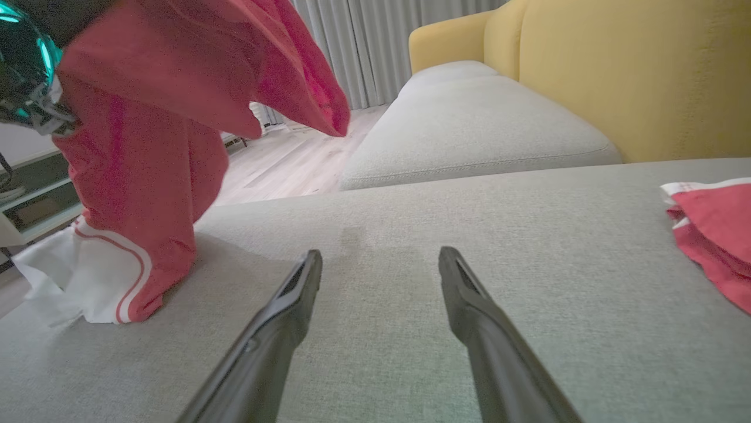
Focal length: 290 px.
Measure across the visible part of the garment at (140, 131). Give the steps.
Physical size ≈ 16.4 cm
Endpoints: (65, 50), (209, 205)
Apparent size = √((209 − 65)² + (205 − 50)²) = 212 px
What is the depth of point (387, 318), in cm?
20.2
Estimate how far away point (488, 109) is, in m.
0.720
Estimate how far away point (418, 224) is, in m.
0.296
